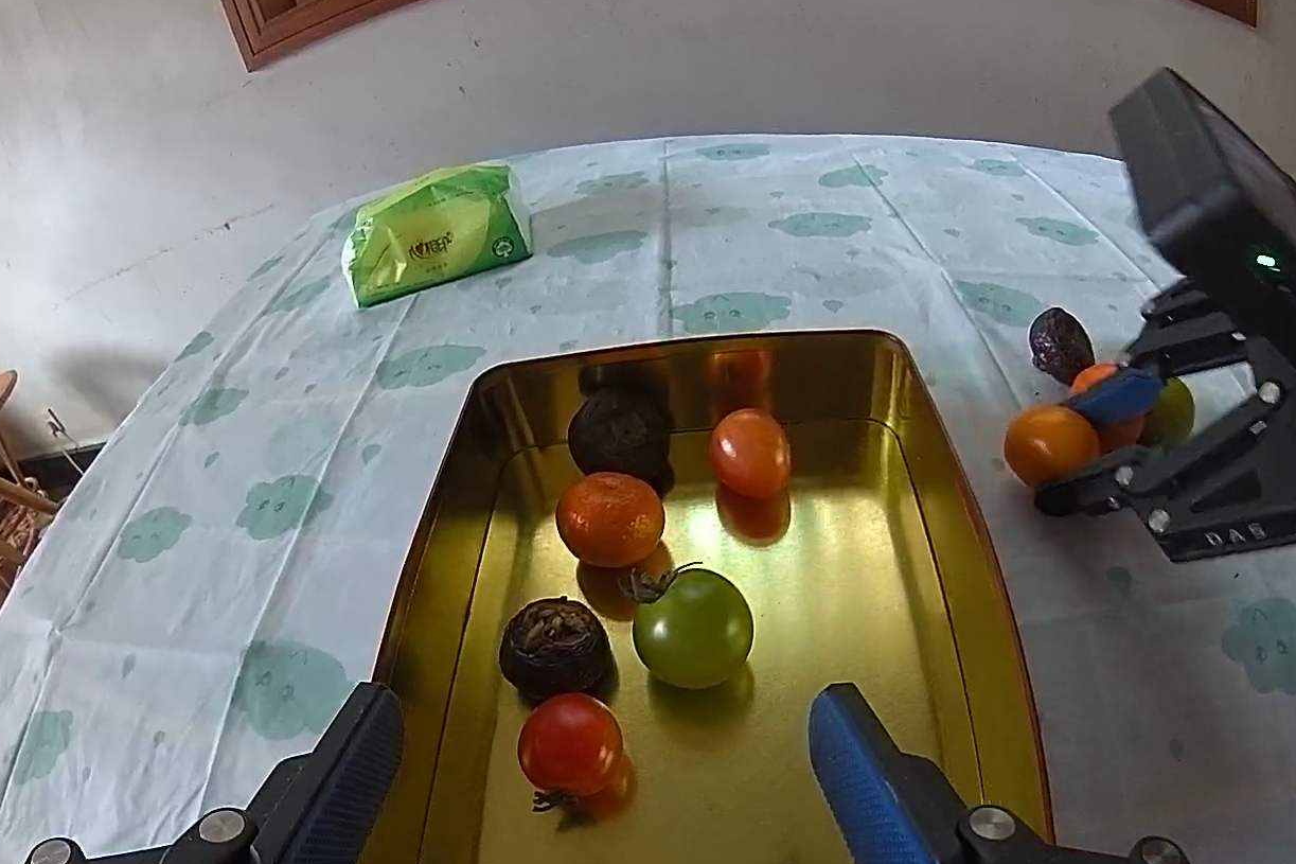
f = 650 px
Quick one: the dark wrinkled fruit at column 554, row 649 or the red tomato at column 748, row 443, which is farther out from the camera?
red tomato

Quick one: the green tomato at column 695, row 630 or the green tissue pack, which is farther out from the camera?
green tissue pack

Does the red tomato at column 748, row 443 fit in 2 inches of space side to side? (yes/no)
yes

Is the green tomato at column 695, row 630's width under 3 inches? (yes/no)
yes

